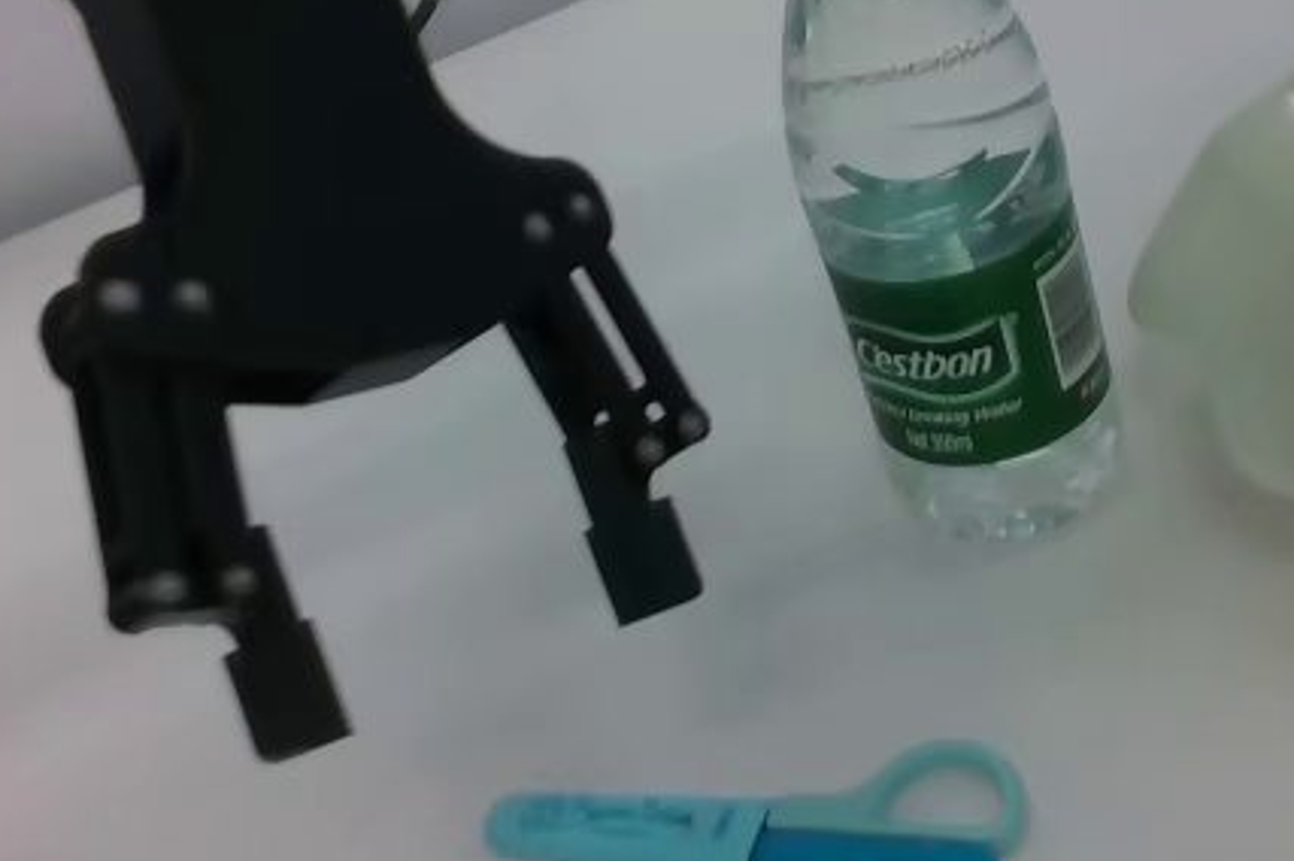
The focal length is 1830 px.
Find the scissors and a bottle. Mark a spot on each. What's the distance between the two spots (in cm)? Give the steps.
Scissors: at (831, 844), depth ≈ 37.9 cm
Bottle: at (925, 147), depth ≈ 38.5 cm
Difference in the image plane ≈ 14.6 cm
Depth difference = 38.5 − 37.9 = 0.6 cm
Straight-line distance = √(difference in the image plane² + depth difference²) = √(14.6² + 0.6²) = 14.6 cm
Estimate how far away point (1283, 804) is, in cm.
36.4
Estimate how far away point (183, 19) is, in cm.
28.0
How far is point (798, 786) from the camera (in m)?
0.402
